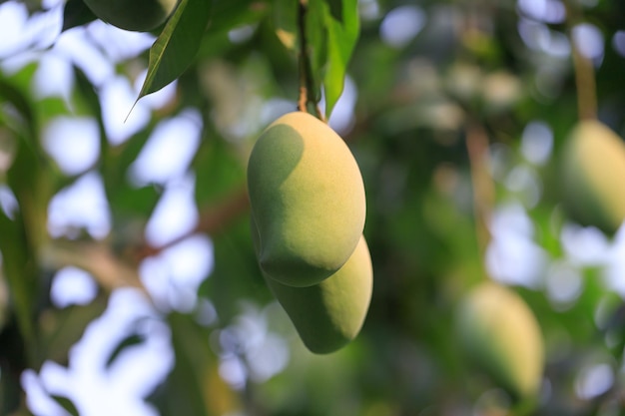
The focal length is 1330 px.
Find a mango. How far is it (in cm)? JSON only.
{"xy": [304, 200], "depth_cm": 83.5}
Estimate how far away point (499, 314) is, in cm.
121.0
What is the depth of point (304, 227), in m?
0.829
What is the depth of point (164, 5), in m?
0.875
